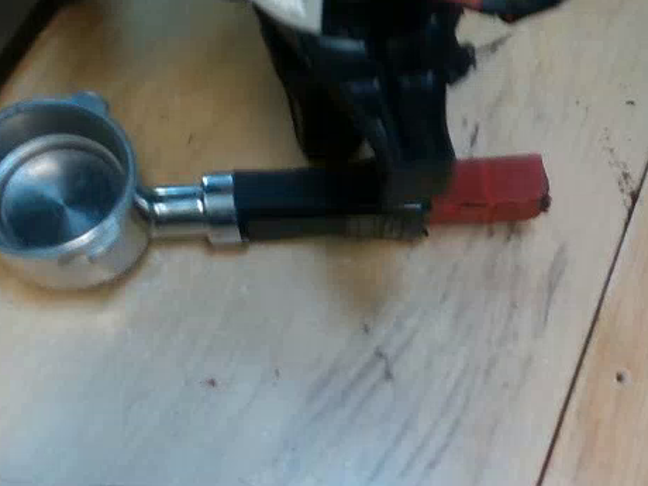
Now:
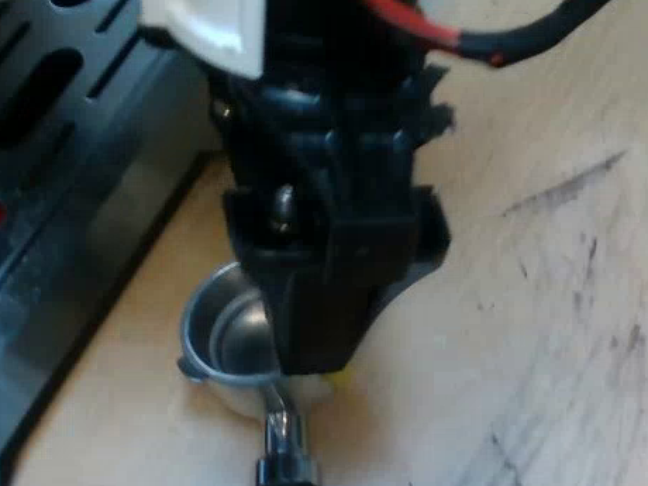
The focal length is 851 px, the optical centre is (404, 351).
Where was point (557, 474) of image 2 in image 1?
[428, 364]
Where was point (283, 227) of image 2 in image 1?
moved
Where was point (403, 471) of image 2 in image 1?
[269, 358]
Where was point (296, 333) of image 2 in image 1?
moved
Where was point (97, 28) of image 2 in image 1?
out of view
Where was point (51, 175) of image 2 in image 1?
out of view
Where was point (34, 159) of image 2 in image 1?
out of view
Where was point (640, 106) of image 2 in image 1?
out of view
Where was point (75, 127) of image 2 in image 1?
out of view
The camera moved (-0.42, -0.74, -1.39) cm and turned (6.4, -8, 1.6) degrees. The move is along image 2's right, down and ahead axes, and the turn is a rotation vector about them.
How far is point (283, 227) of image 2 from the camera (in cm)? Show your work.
Same point in image 1: it moved, so can't triangulate
Depth by eye ~ 21.9 cm
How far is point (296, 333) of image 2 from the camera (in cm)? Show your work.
Same point in image 1: it moved, so can't triangulate
Depth by eye ~ 24.0 cm
